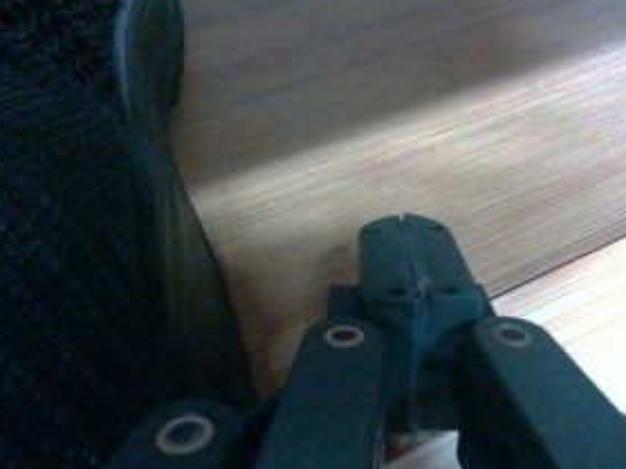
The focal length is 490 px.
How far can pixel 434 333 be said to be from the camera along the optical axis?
7.6cm

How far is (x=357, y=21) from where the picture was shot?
163 millimetres

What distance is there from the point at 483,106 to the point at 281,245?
74 mm

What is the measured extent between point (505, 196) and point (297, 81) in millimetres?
71

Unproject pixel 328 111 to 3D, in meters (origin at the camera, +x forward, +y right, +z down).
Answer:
(0.144, 0.005, -0.036)

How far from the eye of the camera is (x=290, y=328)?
0.111 meters

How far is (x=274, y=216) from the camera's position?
0.126m

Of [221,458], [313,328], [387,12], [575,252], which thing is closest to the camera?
[221,458]

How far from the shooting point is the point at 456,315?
0.075 m

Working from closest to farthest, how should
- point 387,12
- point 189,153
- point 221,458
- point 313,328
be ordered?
point 221,458
point 313,328
point 189,153
point 387,12

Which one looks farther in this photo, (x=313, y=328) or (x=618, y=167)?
(x=618, y=167)

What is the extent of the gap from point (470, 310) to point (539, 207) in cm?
6.2

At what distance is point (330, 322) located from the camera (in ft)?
0.246

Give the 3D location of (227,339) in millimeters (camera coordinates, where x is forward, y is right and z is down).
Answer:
(93, -16, 20)

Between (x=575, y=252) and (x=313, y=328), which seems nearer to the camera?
(x=313, y=328)

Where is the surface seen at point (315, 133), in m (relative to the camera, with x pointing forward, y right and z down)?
(0.140, 0.001, -0.029)

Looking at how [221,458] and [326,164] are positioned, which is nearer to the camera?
[221,458]

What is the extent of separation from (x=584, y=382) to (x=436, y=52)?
0.123m

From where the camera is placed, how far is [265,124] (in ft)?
0.468

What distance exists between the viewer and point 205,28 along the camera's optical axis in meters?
0.166

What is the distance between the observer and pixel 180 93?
150mm

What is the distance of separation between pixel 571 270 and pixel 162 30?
0.394 ft
